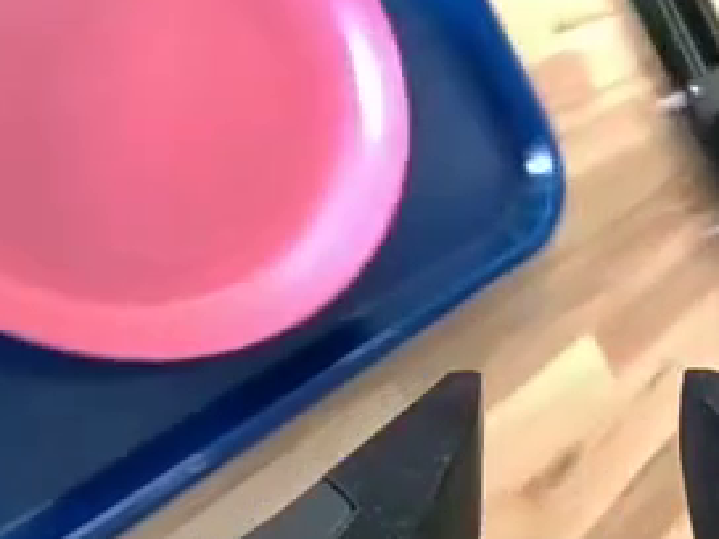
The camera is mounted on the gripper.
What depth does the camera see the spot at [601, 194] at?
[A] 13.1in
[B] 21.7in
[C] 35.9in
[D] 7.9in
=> [B]
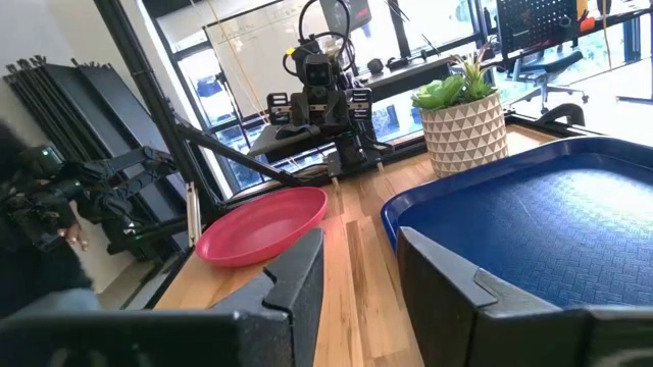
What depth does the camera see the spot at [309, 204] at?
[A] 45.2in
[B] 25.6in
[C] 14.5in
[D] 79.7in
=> [B]
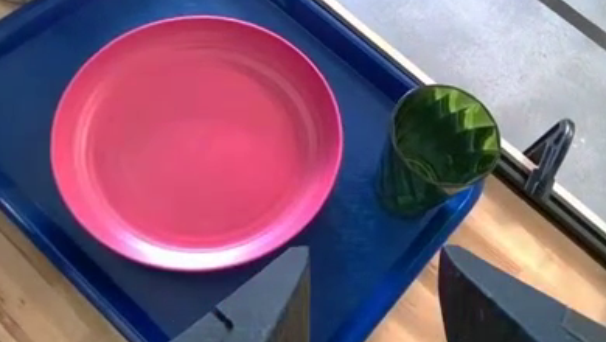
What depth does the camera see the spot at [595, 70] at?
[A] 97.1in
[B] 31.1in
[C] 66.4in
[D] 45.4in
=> [C]
